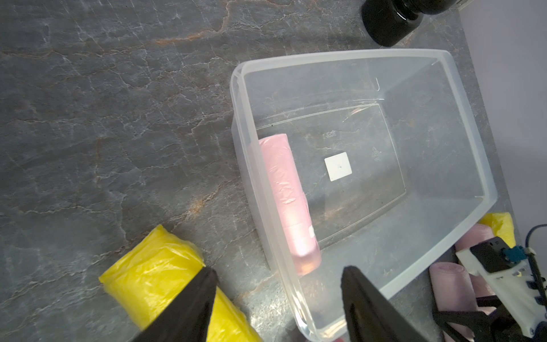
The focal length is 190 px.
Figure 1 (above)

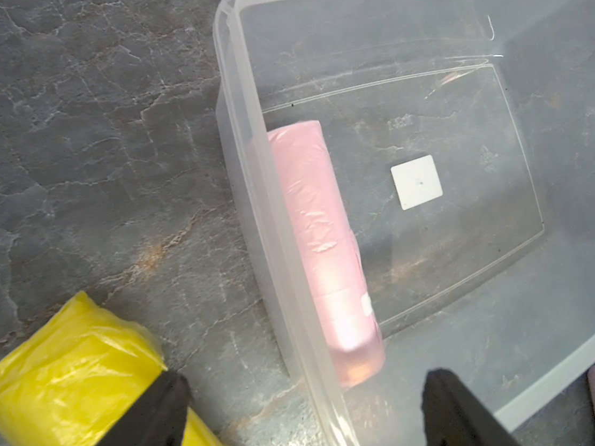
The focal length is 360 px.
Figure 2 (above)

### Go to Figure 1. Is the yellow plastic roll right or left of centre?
left

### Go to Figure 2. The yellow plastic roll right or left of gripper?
left

